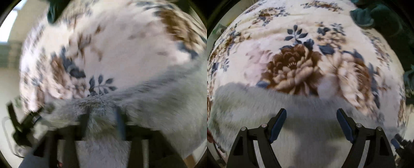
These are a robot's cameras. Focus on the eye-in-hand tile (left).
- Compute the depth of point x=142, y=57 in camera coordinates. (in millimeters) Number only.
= 134
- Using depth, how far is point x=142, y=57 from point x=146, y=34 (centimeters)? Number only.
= 5.8
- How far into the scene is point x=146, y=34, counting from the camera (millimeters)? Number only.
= 124
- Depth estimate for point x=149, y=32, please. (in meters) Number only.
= 0.120
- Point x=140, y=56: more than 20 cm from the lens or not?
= No.
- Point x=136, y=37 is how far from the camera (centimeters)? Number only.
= 13.2
